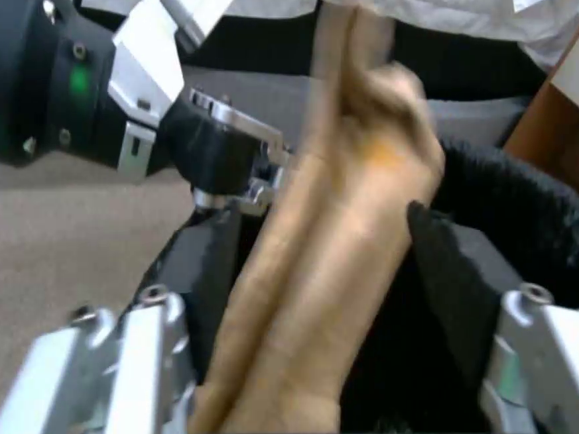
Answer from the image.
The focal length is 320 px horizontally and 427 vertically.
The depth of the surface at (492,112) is 91.0 centimetres.
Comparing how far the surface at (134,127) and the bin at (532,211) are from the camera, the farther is the bin at (532,211).
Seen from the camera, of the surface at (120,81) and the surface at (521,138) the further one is the surface at (521,138).
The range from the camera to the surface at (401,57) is 73.9 centimetres.
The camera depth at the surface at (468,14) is 69.5 centimetres.
